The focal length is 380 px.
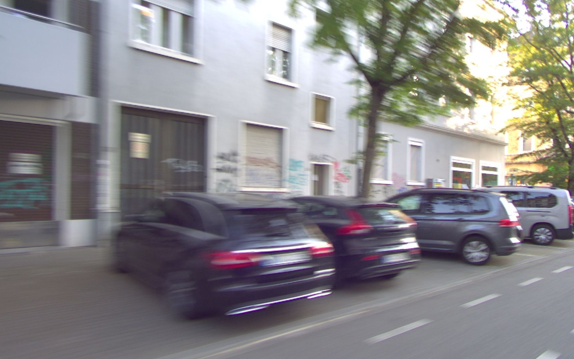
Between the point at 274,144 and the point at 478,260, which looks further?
the point at 274,144

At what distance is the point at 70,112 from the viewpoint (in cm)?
869

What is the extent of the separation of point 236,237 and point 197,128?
27.8 feet

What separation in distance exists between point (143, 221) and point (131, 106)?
4.95 metres

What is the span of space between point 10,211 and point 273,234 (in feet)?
23.1

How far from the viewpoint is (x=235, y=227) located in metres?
4.12

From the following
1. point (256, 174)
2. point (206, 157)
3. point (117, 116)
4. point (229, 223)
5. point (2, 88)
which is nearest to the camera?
point (229, 223)

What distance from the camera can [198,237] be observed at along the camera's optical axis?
14.2 feet

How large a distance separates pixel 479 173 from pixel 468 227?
15075 millimetres

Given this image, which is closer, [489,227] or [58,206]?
[489,227]

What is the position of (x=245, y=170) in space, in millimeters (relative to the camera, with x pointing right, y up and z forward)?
(-1280, 275, 12021)

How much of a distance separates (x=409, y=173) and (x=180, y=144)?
10.7 metres

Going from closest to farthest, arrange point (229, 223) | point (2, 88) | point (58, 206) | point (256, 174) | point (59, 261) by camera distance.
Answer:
point (229, 223) < point (59, 261) < point (2, 88) < point (58, 206) < point (256, 174)

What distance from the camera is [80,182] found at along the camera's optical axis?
9059mm

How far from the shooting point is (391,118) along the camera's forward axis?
8.82 metres

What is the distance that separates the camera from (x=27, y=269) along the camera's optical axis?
265 inches

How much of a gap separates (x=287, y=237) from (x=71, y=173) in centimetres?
681

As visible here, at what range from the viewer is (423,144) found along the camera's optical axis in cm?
1804

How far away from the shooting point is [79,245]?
9.02 meters

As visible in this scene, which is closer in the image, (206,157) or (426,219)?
(426,219)

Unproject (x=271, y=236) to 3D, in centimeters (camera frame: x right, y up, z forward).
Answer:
(-16, -60, 417)

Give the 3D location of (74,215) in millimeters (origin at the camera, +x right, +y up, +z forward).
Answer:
(-4910, -818, 8951)

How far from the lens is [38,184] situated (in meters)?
8.64
